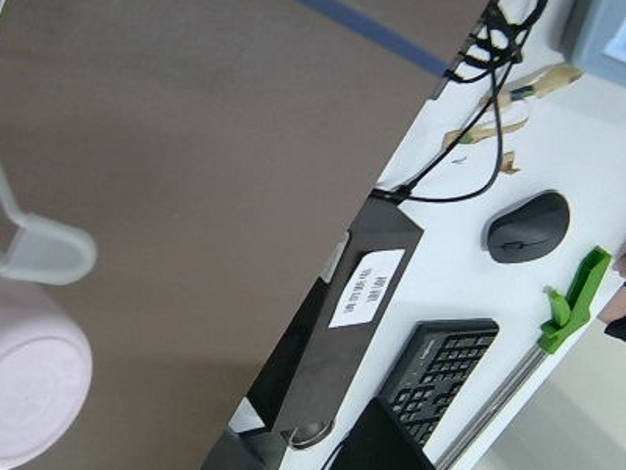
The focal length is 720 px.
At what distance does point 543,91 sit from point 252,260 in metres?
0.361

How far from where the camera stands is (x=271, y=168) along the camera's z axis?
44.2 centimetres

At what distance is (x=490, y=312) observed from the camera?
91.6cm

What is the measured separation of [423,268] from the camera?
779 mm

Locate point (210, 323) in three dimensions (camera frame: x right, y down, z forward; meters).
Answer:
(-0.071, 0.061, 0.493)

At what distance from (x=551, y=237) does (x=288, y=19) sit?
1.701 feet

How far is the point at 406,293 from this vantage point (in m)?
0.789

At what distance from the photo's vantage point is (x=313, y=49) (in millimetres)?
409

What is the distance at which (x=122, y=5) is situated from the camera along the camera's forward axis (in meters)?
0.334

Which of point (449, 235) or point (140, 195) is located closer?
point (140, 195)

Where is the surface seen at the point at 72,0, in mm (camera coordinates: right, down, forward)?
(-107, -105, 320)

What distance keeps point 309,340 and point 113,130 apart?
31.5 centimetres

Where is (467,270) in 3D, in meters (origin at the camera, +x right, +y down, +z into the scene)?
(0.171, 0.040, 0.827)

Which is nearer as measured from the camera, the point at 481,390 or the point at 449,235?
the point at 449,235

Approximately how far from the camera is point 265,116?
0.417 metres

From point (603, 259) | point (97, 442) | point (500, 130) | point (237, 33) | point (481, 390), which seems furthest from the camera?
point (481, 390)

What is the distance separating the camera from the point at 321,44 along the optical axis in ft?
1.346

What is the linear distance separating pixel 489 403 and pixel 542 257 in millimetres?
276

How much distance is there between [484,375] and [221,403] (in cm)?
55.2

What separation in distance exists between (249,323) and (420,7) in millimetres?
237

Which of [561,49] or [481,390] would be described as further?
[481,390]

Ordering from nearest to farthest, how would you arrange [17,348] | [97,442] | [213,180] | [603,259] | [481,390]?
[17,348] → [213,180] → [97,442] → [603,259] → [481,390]

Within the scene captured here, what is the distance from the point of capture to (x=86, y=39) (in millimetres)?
334
